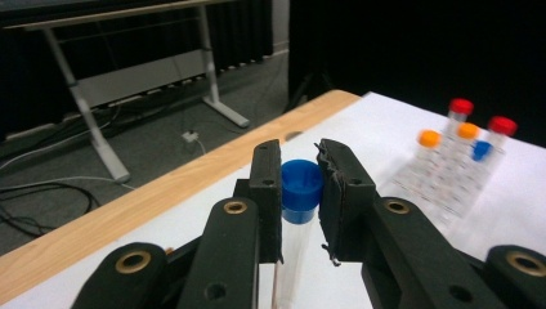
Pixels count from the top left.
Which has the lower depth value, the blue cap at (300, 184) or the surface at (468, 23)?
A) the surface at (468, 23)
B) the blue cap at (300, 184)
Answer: B
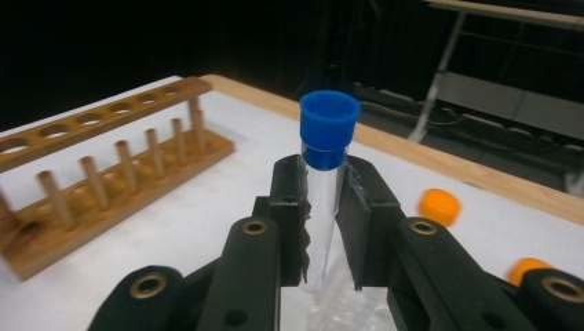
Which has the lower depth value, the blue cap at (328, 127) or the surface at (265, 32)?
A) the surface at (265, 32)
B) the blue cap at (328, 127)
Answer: B
